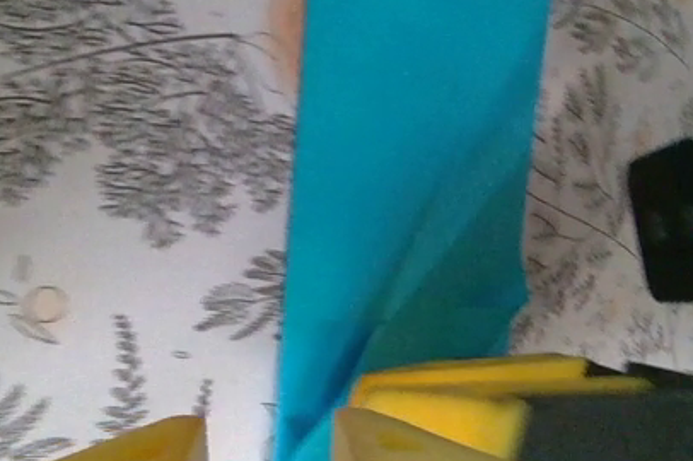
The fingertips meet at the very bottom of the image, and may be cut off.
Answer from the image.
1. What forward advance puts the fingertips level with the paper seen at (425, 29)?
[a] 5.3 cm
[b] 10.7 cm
[b] 10.7 cm
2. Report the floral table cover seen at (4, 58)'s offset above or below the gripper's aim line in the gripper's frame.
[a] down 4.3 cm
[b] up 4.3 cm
[b] up 4.3 cm
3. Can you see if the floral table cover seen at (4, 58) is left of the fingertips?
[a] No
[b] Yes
[b] Yes
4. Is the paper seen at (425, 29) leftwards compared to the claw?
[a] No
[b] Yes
[a] No
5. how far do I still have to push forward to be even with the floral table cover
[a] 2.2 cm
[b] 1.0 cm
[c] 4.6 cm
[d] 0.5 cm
[c] 4.6 cm
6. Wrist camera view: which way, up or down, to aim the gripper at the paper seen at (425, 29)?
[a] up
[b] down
[a] up
